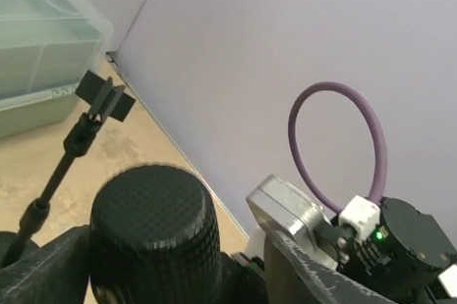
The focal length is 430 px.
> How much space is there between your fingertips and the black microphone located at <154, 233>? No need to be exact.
The black microphone located at <154, 233> is 0.04 m away.
